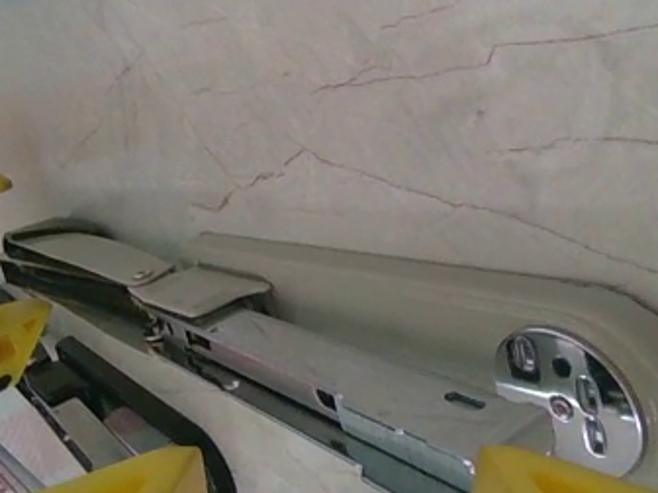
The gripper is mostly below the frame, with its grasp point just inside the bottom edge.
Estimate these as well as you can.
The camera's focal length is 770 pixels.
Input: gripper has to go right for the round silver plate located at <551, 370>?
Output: yep
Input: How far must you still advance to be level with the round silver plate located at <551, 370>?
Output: 3.4 cm
